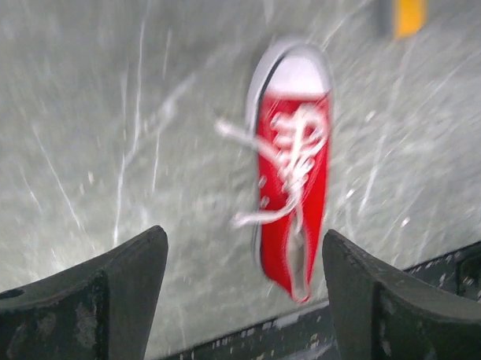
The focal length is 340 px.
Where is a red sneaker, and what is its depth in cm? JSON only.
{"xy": [290, 101], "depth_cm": 31.3}
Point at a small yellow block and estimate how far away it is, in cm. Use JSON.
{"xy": [415, 17], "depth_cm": 36.9}
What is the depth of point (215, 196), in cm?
35.3
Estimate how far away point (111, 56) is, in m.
0.289
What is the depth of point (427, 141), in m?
0.445
